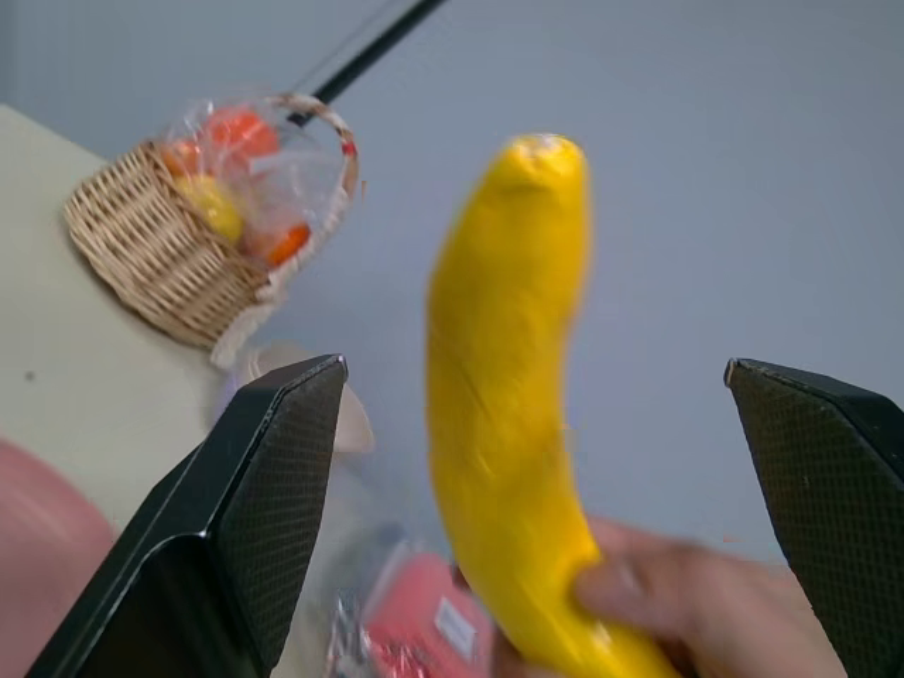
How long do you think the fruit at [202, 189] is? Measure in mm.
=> 69 mm end to end.
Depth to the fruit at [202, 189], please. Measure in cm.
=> Its depth is about 50.8 cm.
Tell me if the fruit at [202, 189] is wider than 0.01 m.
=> Yes
